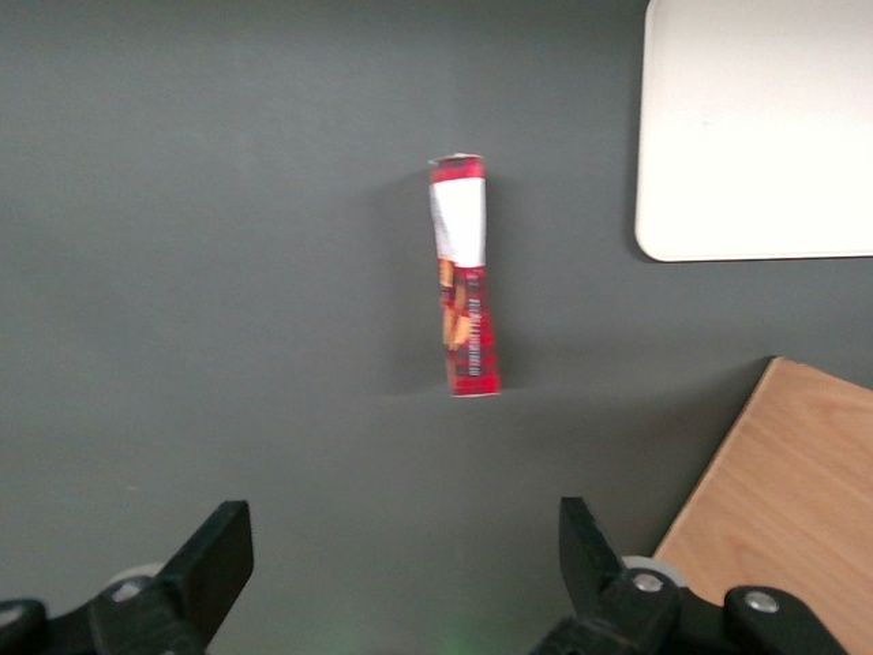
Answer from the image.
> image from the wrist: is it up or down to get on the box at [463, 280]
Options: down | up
up
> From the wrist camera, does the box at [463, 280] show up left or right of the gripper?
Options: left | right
right
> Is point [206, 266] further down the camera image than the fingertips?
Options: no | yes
no
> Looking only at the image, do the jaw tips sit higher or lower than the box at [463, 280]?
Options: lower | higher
lower
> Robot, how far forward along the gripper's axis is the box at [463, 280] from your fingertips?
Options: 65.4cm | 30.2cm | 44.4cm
30.2cm
